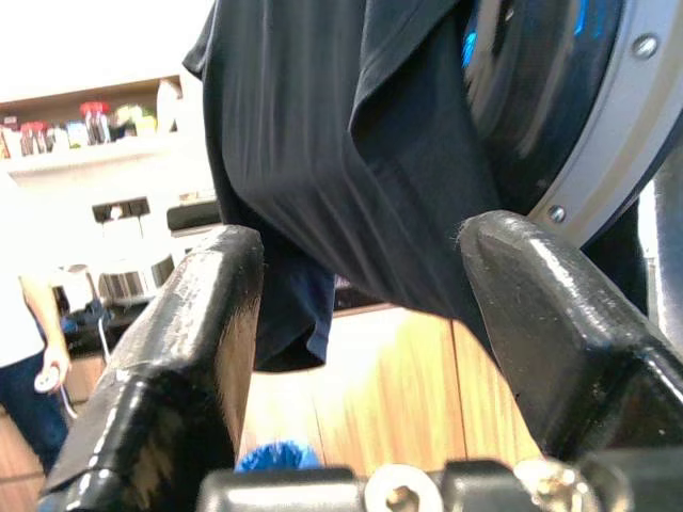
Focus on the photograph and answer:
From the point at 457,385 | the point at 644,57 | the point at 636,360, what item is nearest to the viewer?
the point at 636,360

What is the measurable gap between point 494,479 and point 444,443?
0.983 metres

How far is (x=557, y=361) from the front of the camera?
6.5cm

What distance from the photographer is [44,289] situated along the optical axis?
3.633 feet

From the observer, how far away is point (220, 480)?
0.054 metres

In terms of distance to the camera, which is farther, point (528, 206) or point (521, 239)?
point (528, 206)

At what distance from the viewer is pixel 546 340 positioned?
6.7 cm

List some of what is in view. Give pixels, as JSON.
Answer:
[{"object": "hanging garment", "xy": [342, 140]}, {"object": "person", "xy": [21, 353]}]

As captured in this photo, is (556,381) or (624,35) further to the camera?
(624,35)

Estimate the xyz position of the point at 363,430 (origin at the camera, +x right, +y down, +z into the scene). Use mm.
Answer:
(47, 391, 941)

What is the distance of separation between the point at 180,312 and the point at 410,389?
3.066ft

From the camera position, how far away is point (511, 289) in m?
0.077

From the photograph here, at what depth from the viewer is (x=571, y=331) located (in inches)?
2.41

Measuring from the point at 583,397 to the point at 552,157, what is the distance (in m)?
0.181

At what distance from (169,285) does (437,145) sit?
0.531 ft

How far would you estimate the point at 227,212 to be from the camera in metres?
0.410

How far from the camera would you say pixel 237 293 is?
0.068 m

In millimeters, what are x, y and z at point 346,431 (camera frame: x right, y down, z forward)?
(10, 393, 941)
